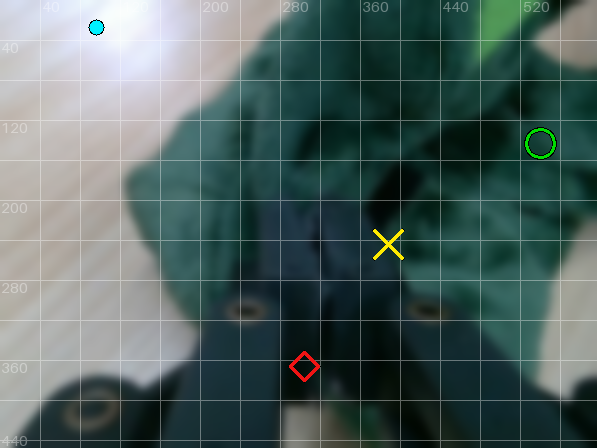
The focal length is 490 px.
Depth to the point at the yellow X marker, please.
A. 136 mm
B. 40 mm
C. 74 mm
A
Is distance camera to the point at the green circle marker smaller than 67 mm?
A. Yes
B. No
B
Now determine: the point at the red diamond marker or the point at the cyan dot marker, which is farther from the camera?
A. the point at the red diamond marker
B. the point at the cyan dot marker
B
